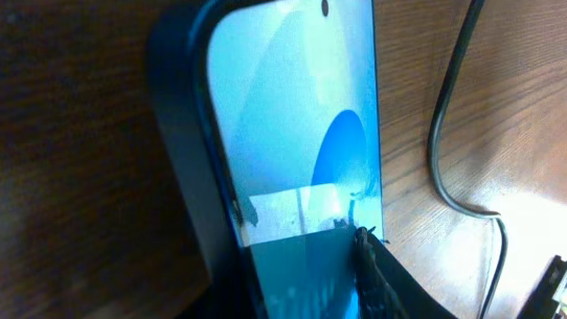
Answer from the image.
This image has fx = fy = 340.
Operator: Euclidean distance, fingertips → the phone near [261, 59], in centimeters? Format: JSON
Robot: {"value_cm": 5.7}
